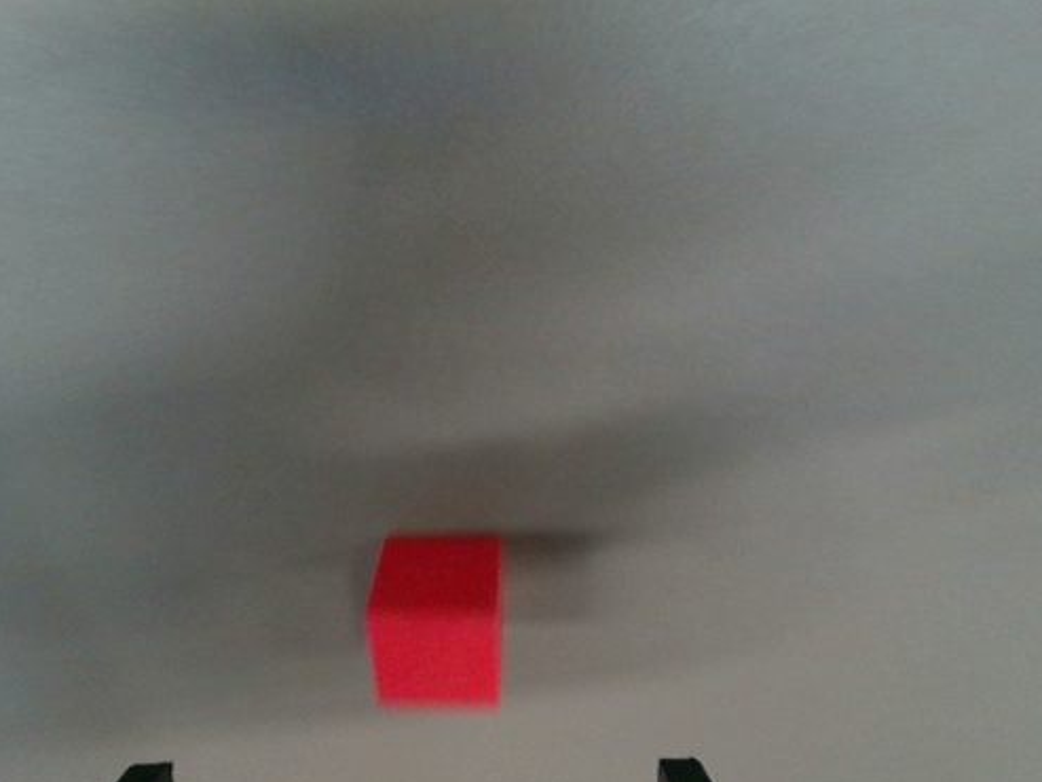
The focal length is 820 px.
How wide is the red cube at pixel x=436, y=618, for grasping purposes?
About 3.7 centimeters
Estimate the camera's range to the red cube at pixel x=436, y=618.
About 22.3 centimeters
